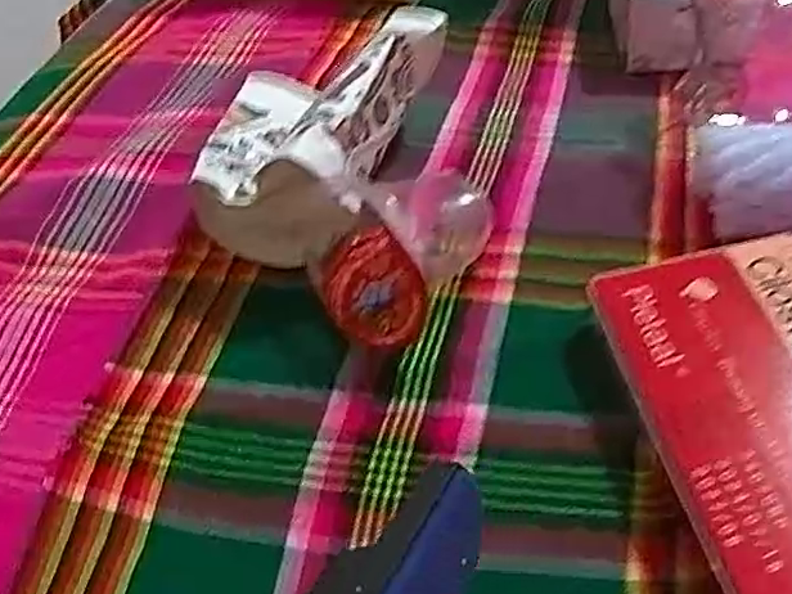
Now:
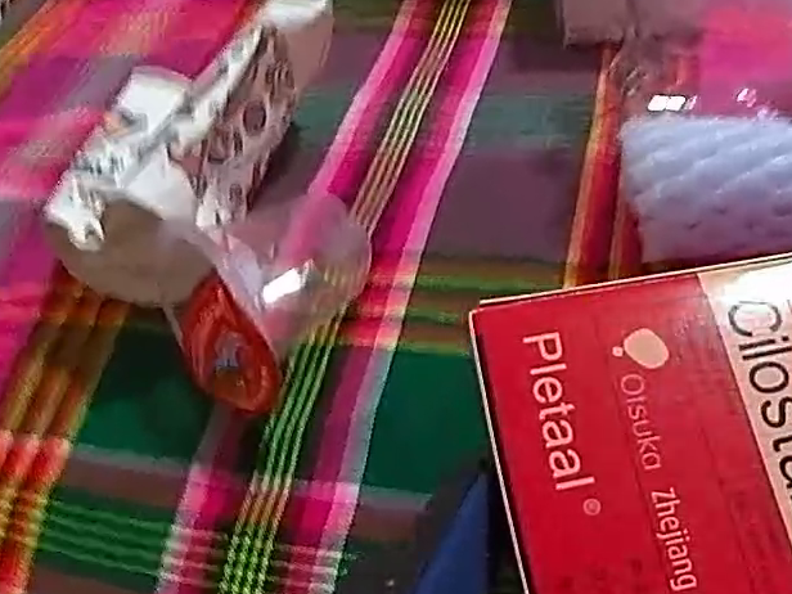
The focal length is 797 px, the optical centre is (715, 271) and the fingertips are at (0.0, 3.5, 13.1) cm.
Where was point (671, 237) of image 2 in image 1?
[739, 216]
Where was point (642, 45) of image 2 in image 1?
[706, 68]
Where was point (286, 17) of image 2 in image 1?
[410, 28]
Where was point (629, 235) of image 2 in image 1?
[700, 219]
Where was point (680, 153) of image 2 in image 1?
[746, 148]
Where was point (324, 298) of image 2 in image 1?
[445, 262]
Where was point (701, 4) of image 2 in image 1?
[751, 37]
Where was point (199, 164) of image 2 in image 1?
[345, 139]
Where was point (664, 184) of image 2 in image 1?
[735, 172]
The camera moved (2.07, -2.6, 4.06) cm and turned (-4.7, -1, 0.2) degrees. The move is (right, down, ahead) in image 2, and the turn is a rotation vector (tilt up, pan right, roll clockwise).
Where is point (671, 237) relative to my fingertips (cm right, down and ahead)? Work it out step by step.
Match in image 1: (739, 216)
Lens distortion: small
With the camera's turn undone = (739, 216) rotated by (4.7, 1, -0.2) degrees = (753, 150)
Parallax in y = 150 - 237 = -87 px
Pixels from centre = 150 - 271 = -121 px
Depth = (focal length * move down - pixels from centre * move ahead) / parallax = (797 * (-2.6) - (-121) * 4.06) / (-87) = (-2072.2 - (-491.26)) / (-87) = -1580.94 / (-87) = 18.2 cm
Right of the camera = (x - centre x) * depth / focal length = (671 - 715) * 18.2 / 797 = -1.0 cm
Down from the camera = (y - centre y) * depth / focal length = (237 - 271) * 18.2 / 797 = -0.8 cm
Offset = (right, down, depth) - fingertips = (-1.0, -0.8, 18.2) - (0.0, 3.5, 13.1) = (-1.0, -4.3, 5.1) cm
Would the fingertips close on that exact spot? no
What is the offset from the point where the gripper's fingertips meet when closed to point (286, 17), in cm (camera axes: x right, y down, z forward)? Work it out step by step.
Match in image 1: (410, 28)
Lens distortion: too large to triangulate
Depth: about 17.3 cm
Right of the camera: about -10.9 cm
Down from the camera: about -6.4 cm
Offset = (right, down, depth) - fingertips = (-10.9, -6.4, 17.3) - (0.0, 3.5, 13.1) = (-10.9, -9.9, 4.2) cm
Would the fingertips close on that exact spot? no
